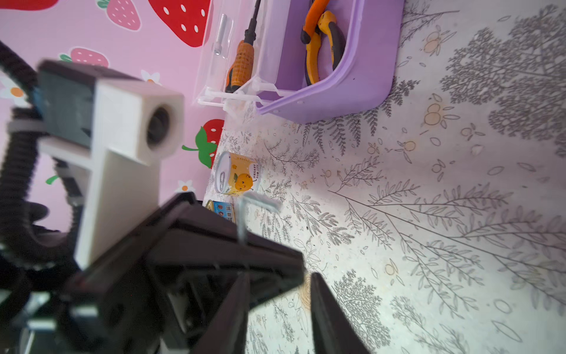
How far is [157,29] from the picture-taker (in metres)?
0.522

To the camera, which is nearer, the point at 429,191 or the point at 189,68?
the point at 429,191

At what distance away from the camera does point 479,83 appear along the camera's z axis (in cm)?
13.7

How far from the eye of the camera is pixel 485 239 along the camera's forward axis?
0.122 meters

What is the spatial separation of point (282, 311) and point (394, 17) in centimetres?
32.8

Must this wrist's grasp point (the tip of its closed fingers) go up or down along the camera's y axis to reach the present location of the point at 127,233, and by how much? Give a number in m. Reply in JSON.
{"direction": "up", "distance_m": 0.019}

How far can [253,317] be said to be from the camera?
31.1 cm

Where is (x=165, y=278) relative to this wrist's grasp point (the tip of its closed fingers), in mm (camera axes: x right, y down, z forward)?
(-56, -1, 4)

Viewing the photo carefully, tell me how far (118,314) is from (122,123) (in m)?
0.075

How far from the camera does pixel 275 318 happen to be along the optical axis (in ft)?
0.876

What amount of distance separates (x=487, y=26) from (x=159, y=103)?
0.217 m

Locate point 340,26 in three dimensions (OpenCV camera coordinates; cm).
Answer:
(8.0, -17.8, 26.0)

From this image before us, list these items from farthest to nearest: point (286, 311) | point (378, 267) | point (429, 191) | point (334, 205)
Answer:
point (286, 311)
point (334, 205)
point (378, 267)
point (429, 191)

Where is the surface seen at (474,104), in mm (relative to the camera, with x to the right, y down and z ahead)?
(135, -44, 137)

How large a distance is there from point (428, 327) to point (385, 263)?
0.043 meters

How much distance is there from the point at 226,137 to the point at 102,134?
505 millimetres

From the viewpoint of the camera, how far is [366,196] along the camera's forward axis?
0.625 feet

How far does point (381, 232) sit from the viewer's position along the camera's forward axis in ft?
0.570

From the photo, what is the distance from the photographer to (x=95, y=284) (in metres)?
0.081

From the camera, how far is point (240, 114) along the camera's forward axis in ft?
1.684

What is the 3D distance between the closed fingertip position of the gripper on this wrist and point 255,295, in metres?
0.027

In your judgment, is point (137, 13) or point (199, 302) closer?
point (199, 302)

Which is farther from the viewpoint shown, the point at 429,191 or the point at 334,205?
the point at 334,205

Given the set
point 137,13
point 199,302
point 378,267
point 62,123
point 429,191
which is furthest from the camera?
point 137,13

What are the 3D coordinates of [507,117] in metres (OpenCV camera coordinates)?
(0.142, -0.032, 0.123)

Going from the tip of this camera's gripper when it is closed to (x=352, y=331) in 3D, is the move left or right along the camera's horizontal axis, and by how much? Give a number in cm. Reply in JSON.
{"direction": "right", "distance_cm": 2.4}

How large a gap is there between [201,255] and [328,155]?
18.0 cm
